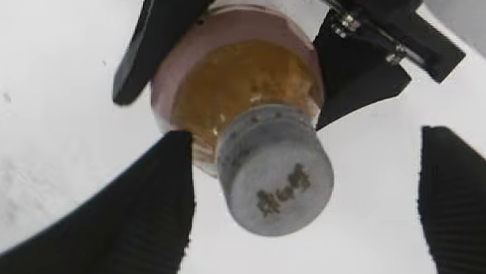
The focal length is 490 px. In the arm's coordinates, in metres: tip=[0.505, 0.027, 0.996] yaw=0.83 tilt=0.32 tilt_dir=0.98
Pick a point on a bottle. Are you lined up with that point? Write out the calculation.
Bottle: at (243, 79)
Going straight down, the gripper lands at: (295, 142)
Gap right in the picture: about -0.007 m
Gap up in the picture: about 0.006 m
Picture right, in the arm's axes = (cos(yaw), sin(yaw)) = (cos(0.83), sin(0.83)) = (0.675, 0.738)
Picture up, in the arm's axes = (-sin(yaw), cos(yaw)) = (-0.738, 0.675)
Move = gap right * picture right + gap up * picture up = -0.007 * (0.675, 0.738) + 0.006 * (-0.738, 0.675) = (-0.009, -0.001) m
New position = tip + move = (0.505, 0.027) + (-0.009, -0.001) = (0.496, 0.026) m
Length of the move = sqrt((-0.009)^2 + (-0.001)^2) = 0.009 m
Lined up (within 0.02 m)? 0.009 < 0.02, so yes
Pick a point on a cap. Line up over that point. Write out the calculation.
Cap: at (275, 168)
Going straight down, the gripper lands at: (295, 142)
Gap right in the picture: about -0.007 m
Gap up in the picture: about -0.005 m
Picture right, in the arm's axes = (cos(yaw), sin(yaw)) = (cos(0.83), sin(0.83)) = (0.675, 0.738)
Picture up, in the arm's axes = (-sin(yaw), cos(yaw)) = (-0.738, 0.675)
Move = gap right * picture right + gap up * picture up = -0.007 * (0.675, 0.738) + (-0.005) * (-0.738, 0.675) = (-0.001, -0.009) m
New position = tip + move = (0.505, 0.027) + (-0.001, -0.009) = (0.504, 0.018) m
Length of the move = sqrt((-0.001)^2 + (-0.009)^2) = 0.009 m
Lined up before moving (within 0.02 m)? 0.009 < 0.02, so yes
